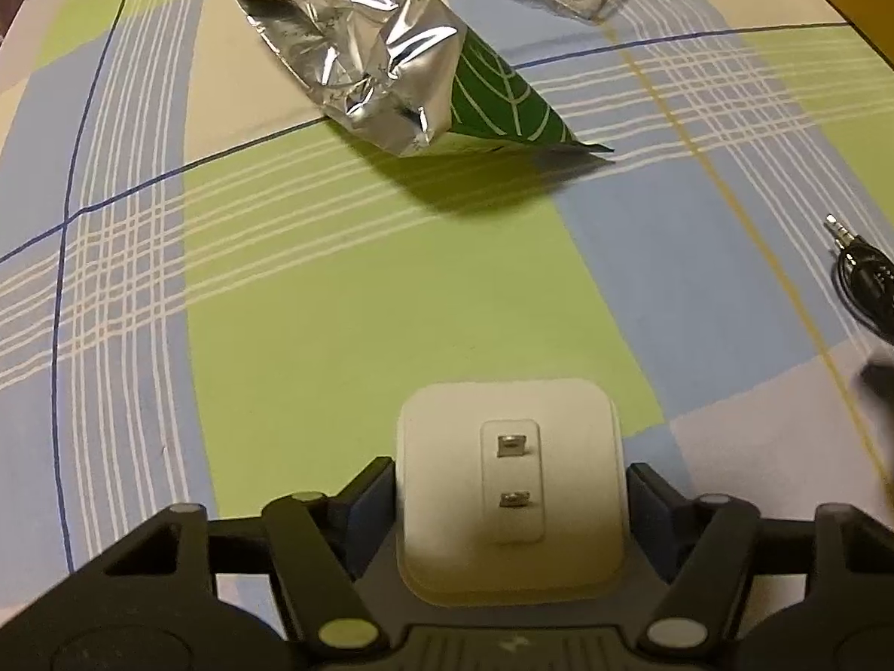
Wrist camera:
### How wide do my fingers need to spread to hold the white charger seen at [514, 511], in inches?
2.2 in

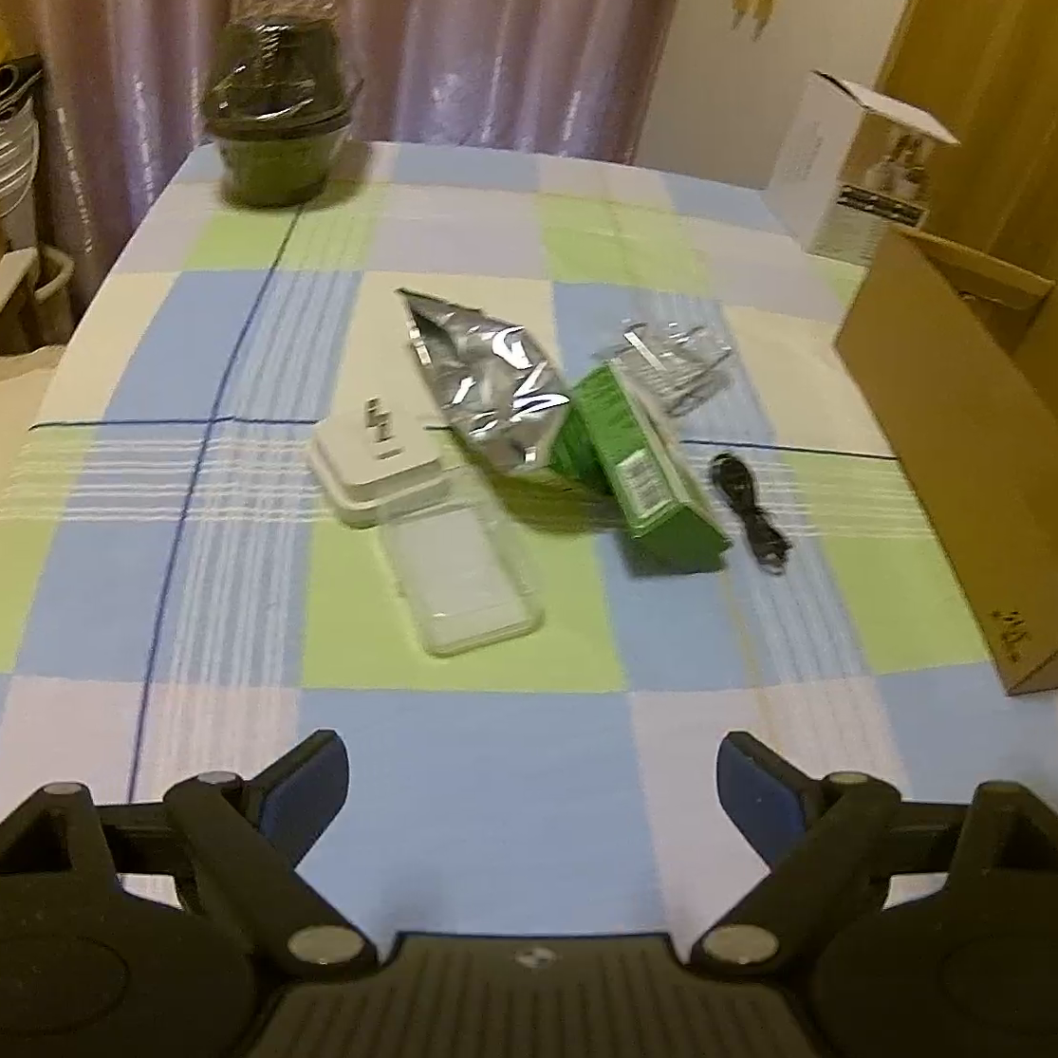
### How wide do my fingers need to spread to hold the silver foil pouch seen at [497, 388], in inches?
2.7 in

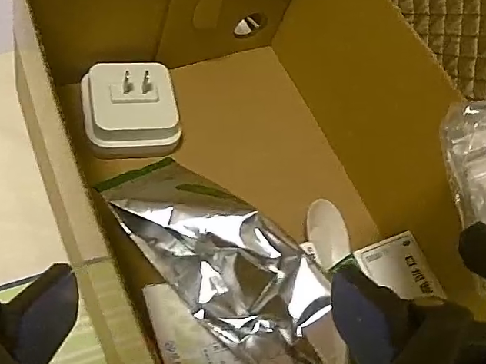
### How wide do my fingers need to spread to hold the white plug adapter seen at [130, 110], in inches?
2.5 in

